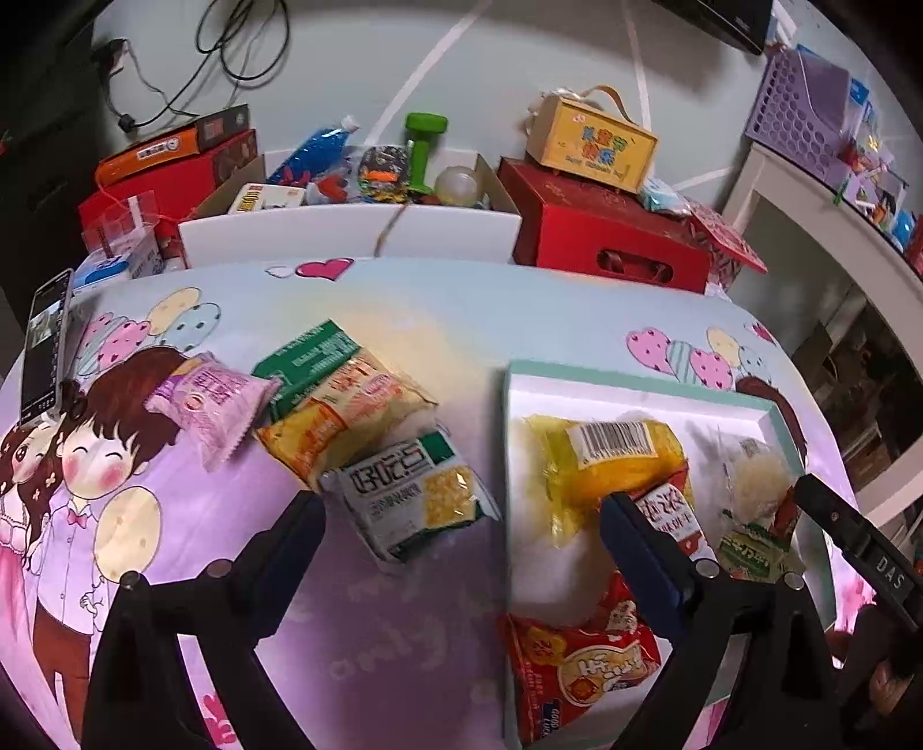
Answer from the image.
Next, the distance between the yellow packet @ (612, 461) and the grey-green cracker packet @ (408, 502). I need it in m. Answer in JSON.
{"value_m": 0.104}
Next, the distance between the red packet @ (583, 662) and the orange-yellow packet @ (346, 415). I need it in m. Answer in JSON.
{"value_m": 0.162}
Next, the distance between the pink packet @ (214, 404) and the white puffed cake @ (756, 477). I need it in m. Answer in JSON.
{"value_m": 0.350}
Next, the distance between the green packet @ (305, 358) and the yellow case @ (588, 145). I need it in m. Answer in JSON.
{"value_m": 0.557}
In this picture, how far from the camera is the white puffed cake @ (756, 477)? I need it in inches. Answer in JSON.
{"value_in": 7.3}
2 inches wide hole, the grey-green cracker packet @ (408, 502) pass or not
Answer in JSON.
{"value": false}
